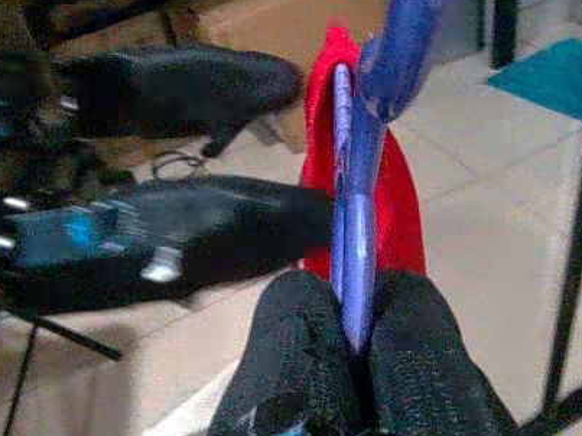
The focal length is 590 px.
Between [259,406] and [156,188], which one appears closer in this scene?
[259,406]

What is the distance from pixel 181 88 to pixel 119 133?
2.7cm

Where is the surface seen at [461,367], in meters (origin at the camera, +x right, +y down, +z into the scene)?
(0.020, 0.018, 0.067)

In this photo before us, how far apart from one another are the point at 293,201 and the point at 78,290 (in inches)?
1.96

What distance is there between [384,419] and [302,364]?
0.011 meters

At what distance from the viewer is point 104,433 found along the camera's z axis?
103.4 centimetres

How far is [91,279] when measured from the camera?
0.120m

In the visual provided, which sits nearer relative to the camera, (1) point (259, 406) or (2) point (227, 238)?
(1) point (259, 406)

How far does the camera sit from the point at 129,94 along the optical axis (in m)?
0.183

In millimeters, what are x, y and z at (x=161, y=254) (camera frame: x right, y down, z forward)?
(-26, 7, 115)

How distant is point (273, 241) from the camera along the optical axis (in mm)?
121

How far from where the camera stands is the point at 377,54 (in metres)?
0.070

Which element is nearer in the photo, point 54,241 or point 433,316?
point 433,316

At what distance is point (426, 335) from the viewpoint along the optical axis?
2.80 inches

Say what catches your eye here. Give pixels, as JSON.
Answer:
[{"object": "blue hanger", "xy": [348, 186]}]

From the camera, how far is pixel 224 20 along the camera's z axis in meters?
1.322

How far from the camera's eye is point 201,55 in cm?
18.2

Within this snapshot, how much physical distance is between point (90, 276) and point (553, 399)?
0.841 metres
